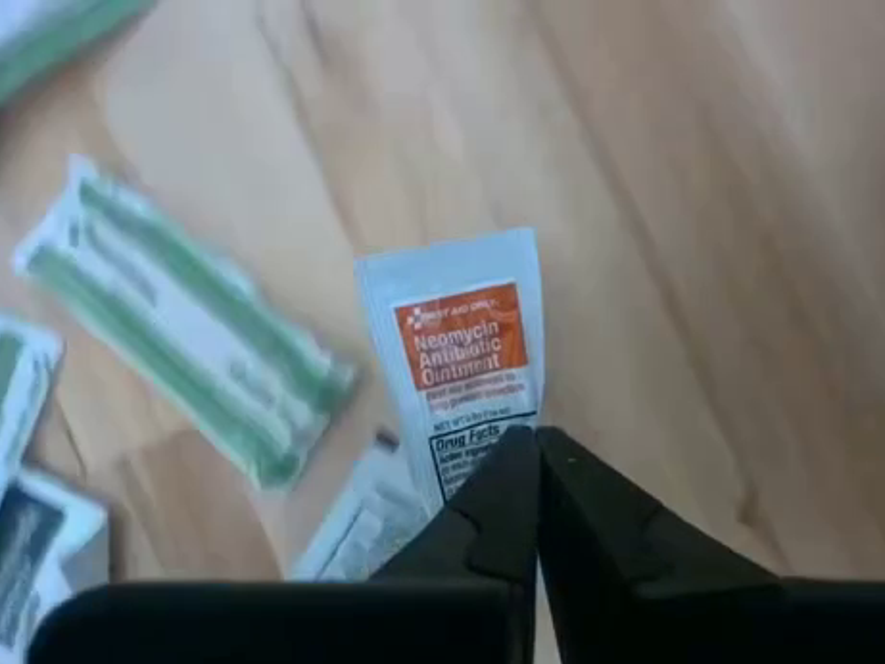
The estimate for the length of the orange-red label is one inch.
From the viewpoint of this photo, the green strip @ [95, 304] is six inches away.
Comparing the orange-red label with the pale sachet @ [158, 296], the nearer to the camera is the orange-red label.
